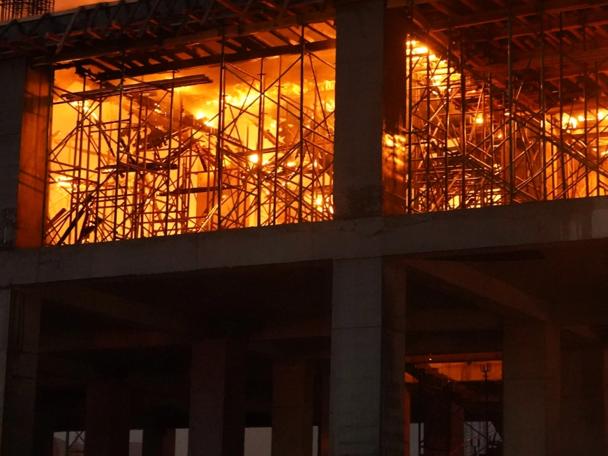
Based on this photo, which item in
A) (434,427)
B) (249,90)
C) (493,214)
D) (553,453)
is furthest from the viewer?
(434,427)

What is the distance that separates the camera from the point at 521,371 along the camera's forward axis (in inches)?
1200

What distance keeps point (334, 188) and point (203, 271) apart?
3154 millimetres

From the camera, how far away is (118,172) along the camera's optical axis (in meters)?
32.5

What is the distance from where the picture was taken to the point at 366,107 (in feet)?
88.0

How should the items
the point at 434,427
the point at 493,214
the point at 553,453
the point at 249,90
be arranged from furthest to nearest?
the point at 434,427, the point at 249,90, the point at 553,453, the point at 493,214

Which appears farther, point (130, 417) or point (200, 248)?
point (130, 417)

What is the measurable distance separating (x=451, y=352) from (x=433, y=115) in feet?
21.4

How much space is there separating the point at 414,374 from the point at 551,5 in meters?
14.4

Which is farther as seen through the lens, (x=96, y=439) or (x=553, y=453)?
(x=96, y=439)

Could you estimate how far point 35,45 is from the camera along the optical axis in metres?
30.9

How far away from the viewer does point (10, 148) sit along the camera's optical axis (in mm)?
30610

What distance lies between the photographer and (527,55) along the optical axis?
3263cm

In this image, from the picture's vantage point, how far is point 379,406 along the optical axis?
2534 cm

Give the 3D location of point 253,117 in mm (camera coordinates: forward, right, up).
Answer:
(39877, -1441, 3119)

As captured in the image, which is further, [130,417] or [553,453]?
[130,417]

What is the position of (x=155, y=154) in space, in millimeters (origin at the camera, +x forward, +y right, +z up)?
(35668, -3754, 1852)

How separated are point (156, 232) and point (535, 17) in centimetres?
1237

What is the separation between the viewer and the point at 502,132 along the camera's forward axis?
36868 millimetres

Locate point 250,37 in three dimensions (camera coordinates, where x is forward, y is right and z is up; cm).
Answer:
(3047, -116, 413)

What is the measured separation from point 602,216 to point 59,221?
16670 mm

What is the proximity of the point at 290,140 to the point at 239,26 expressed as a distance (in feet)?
28.1

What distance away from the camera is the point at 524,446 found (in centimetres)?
3002
